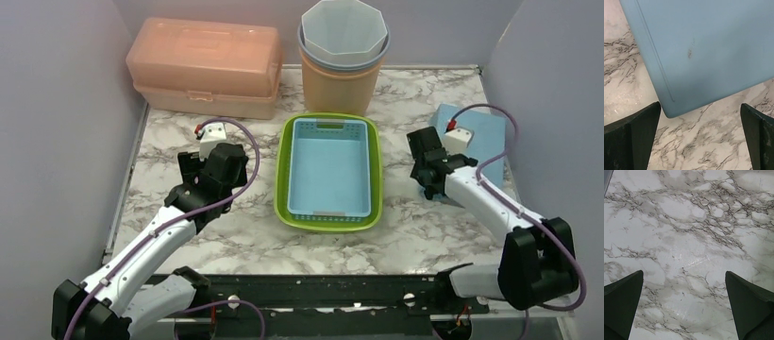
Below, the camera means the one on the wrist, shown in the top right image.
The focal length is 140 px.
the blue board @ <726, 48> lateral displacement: right 0.03 meters
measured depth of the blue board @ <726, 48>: 0.15 meters
